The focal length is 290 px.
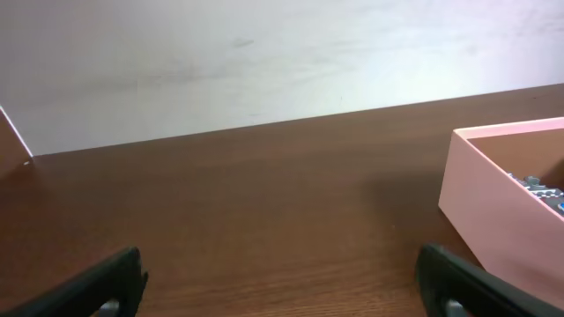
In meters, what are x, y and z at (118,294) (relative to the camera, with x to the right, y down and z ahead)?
(-0.047, 0.039, 0.081)

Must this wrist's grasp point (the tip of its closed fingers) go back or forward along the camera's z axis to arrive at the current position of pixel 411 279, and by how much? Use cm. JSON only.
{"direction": "forward", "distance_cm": 17.1}

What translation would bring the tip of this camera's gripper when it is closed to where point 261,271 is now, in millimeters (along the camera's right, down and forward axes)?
(-21, 83, 200)

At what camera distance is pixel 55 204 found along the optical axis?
1.499ft

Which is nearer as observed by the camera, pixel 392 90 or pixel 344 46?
pixel 344 46

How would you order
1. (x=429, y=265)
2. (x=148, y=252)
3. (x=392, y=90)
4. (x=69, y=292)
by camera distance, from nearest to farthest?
(x=69, y=292)
(x=429, y=265)
(x=148, y=252)
(x=392, y=90)

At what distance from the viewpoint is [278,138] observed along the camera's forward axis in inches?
22.10

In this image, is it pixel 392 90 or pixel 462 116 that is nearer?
pixel 462 116

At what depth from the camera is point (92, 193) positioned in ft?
1.558

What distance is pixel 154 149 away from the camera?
592 millimetres

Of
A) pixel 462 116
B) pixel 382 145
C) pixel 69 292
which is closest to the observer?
pixel 69 292

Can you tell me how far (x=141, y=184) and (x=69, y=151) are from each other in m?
0.305

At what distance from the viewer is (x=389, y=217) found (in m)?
0.338

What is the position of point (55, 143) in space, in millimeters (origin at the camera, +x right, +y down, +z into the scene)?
(-514, -35, 638)

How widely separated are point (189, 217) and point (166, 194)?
81mm

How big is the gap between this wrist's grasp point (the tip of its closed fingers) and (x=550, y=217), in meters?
0.197

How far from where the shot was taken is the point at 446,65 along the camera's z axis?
1.922ft

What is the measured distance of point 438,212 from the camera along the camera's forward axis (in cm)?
33.5

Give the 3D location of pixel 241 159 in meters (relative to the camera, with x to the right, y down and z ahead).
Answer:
(-0.072, 0.001, 0.507)

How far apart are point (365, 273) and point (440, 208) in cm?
13.5

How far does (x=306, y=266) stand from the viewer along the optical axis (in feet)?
0.964

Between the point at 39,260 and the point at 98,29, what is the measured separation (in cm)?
41.1

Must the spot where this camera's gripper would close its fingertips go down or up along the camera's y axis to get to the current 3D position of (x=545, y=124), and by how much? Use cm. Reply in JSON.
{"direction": "up", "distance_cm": 6.9}

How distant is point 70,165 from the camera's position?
0.582 metres

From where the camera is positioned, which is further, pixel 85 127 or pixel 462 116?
pixel 85 127

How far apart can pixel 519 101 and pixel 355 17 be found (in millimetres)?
370

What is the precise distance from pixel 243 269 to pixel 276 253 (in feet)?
0.128
